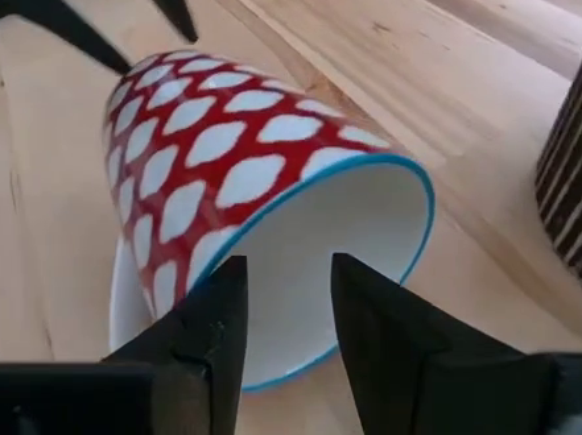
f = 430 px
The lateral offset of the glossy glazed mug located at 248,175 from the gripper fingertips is 1cm left.
